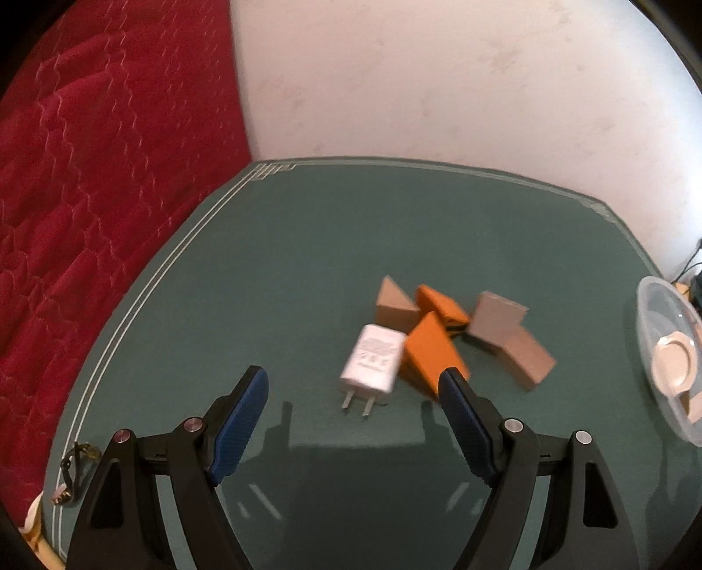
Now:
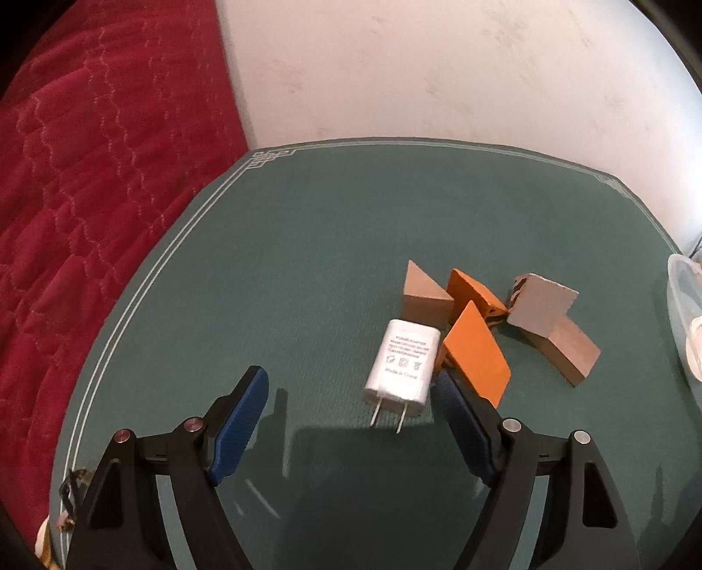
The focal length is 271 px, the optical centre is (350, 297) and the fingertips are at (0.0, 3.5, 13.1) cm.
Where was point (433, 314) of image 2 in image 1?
[401, 322]
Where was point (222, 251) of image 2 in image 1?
[225, 258]
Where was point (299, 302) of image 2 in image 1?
[289, 308]
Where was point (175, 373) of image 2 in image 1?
[178, 367]
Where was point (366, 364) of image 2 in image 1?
[342, 360]
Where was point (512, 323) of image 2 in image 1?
[471, 333]
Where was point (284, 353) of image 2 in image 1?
[273, 353]
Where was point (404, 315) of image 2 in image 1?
[377, 321]
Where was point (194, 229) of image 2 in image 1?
[199, 234]
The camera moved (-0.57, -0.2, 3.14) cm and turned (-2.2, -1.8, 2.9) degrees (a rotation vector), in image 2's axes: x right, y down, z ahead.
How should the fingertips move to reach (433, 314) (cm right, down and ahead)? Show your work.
Match in image 1: (401, 322)
Lens distortion: too large to triangulate
Depth by eye ≈ 14.9 cm
Right of the camera ≈ 4.7 cm
Down from the camera ≈ 1.0 cm
From the fingertips = (right, down, depth) − fingertips = (4.7, 1.0, 14.9) − (0.0, 3.5, 13.1) = (4.7, -2.5, 1.8) cm
Between the fingers? no
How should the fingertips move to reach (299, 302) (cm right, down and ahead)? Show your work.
Match in image 1: (289, 308)
Lens distortion: small
Corrected for the turn = (289, 308) rotated by (2.2, 1.8, -2.9) degrees = (298, 300)
Parallax in y = 300 − 302 = -2 px, too small to triangulate
Depth by eye ≈ 18.5 cm
Right of the camera = (x − centre x) × depth ÷ focal length = (299 − 350) × 18.5 ÷ 271 = -3.5 cm
Down from the camera = (y − centre y) × depth ÷ focal length = (302 − 297) × 18.5 ÷ 271 = 0.3 cm
From the fingertips = (right, down, depth) − fingertips = (-3.5, 0.3, 18.5) − (0.0, 3.5, 13.1) = (-3.5, -3.2, 5.4) cm
Between the fingers? no
